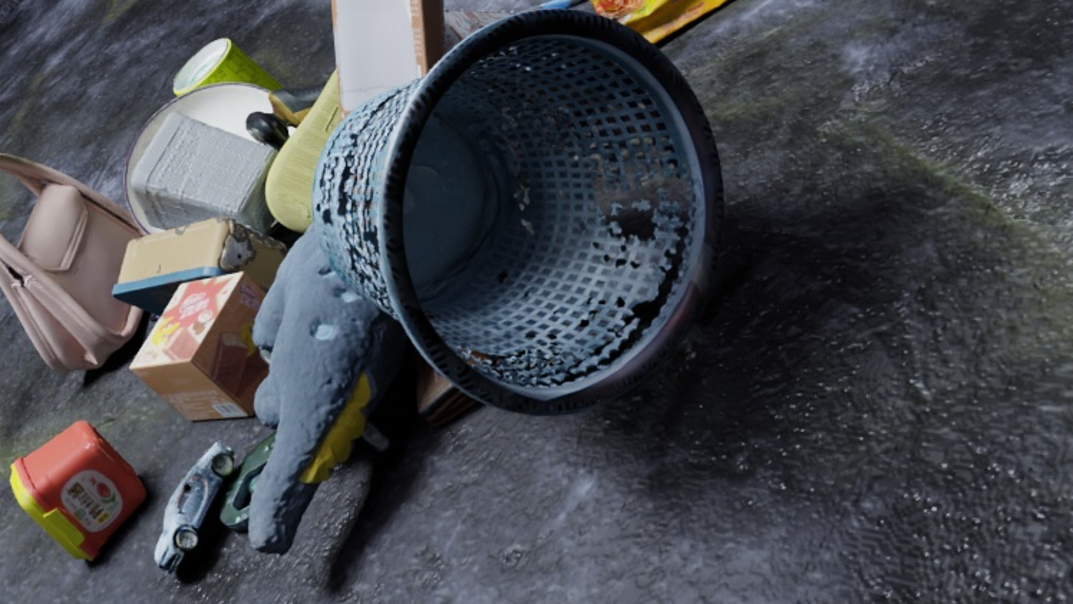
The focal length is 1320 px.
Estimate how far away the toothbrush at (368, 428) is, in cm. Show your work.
Edges: (263, 351), (385, 451)
True span parallel to the image plane ≈ 11.7 cm
Span in the image = √((385 - 263)² + (451 - 351)²) = 158 px
Distance = focal length · true span / span in the image = 1320 · 11.7 / 158 = 97.7 cm
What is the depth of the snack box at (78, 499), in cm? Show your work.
Edges: (17, 458), (104, 546)
True span parallel to the image plane ≈ 10.2 cm
Span in the image = √((104 - 17)² + (546 - 458)²) = 124 px
Distance = focal length · true span / span in the image = 1320 · 10.2 / 124 = 108.6 cm
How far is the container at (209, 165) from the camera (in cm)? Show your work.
Edges: (129, 172), (266, 172)
True span parallel to the image plane ≈ 12.7 cm
Span in the image = 266 - 129 = 137 px
Distance = focal length · true span / span in the image = 1320 · 12.7 / 137 = 122.4 cm
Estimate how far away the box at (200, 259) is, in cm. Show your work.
Edges: (112, 289), (286, 246)
True span parallel to the image plane ≈ 16.4 cm
Span in the image = √((286 - 112)² + (289 - 246)²) = 179 px
Distance = focal length · true span / span in the image = 1320 · 16.4 / 179 = 120.9 cm
